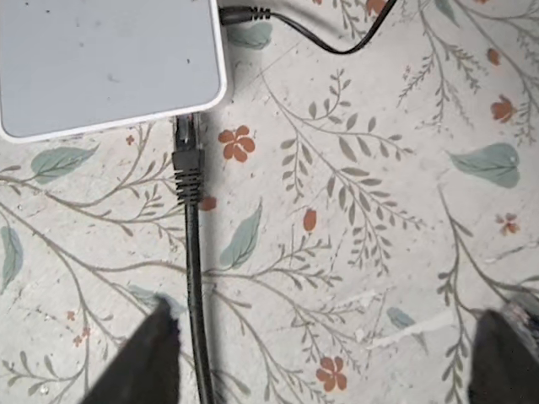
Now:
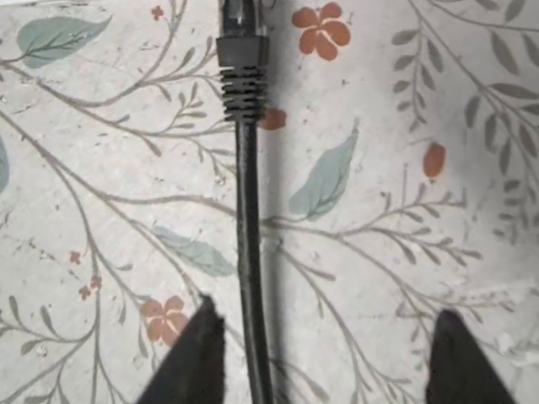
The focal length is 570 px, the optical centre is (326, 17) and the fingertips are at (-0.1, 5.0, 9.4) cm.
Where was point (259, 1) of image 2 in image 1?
[197, 127]
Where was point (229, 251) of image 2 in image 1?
[181, 297]
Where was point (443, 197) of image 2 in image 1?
[316, 243]
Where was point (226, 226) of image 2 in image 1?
[178, 279]
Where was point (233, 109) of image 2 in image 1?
[183, 196]
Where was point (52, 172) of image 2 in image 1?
[55, 256]
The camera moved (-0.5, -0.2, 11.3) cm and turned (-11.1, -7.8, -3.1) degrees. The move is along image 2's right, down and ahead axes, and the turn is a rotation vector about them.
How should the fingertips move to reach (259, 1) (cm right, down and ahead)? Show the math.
Same point in image 1: (197, 127)
Lens distortion: small
With the camera's turn undone = (197, 127) rotated by (11.1, 7.8, 3.1) degrees = (276, 9)
Disparity in x = 276 - 259 = 17 px
Pixels from centre = 276 - 326 = -50 px
Depth = (focal length * move right - pixels from centre * move ahead) / disparity = (570 * (-0.5) - (-50) * 11.3) / 17 = (-285 - (-565)) / 17 = 280 / 17 = 16.5 cm
Right of the camera = (x - centre x) * depth / focal length = (259 - 326) * 16.5 / 570 = -1.9 cm
Down from the camera = (y - centre y) * depth / focal length = (1 - 17) * 16.5 / 570 = -0.5 cm
Offset = (right, down, depth) - fingertips = (-1.9, -0.5, 16.5) - (-0.1, 5.0, 9.4) = (-1.8, -5.5, 7.1) cm
If I closed now, would that point be between the fingertips? no
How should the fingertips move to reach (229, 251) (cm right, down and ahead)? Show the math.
Same point in image 1: (181, 297)
Lens distortion: small, but non-square pixels can throw off triangulation
Depth by eye ~ 17.2 cm
Right of the camera ~ -2.9 cm
Down from the camera ~ 6.6 cm
Offset = (right, down, depth) - fingertips = (-2.9, 6.6, 17.2) - (-0.1, 5.0, 9.4) = (-2.8, 1.6, 7.8) cm
If I closed now, would that point be between the fingertips? no
